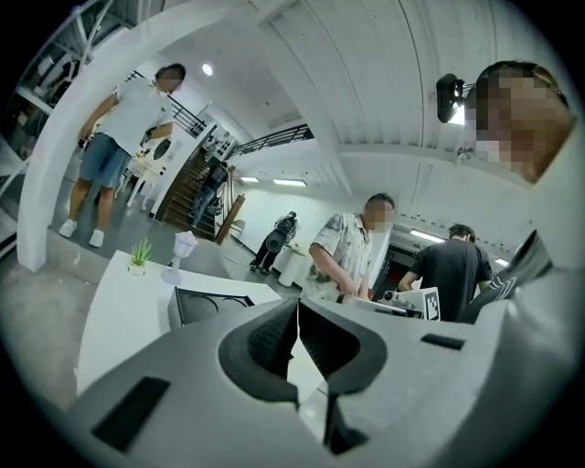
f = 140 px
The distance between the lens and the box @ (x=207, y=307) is 11.5 in.
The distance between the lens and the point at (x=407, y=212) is 99.8 in.
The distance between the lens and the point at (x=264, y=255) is 104.6 in.
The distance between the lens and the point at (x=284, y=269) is 108.1 in.
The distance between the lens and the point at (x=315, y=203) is 131.0 in.
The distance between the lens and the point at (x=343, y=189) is 120.0 in.
